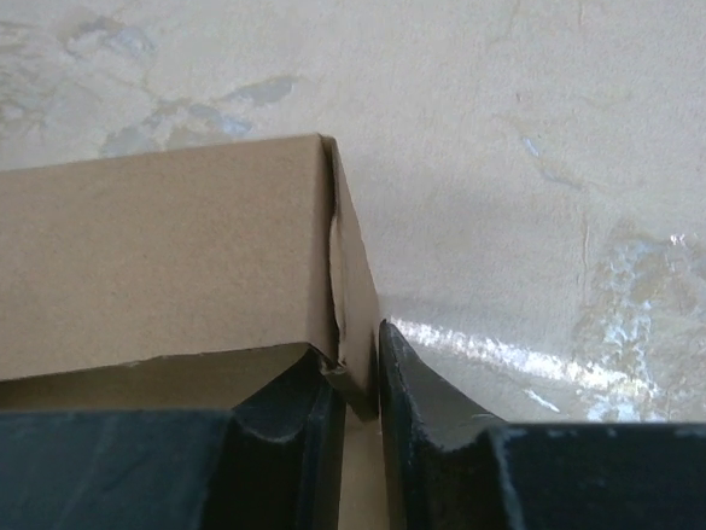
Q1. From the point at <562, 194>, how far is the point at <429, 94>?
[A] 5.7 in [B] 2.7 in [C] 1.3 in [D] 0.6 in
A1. B

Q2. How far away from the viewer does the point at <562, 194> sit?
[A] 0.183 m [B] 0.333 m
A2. A

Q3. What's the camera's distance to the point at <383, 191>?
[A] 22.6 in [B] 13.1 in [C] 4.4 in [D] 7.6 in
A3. D

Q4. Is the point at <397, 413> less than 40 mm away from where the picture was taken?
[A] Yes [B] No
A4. B

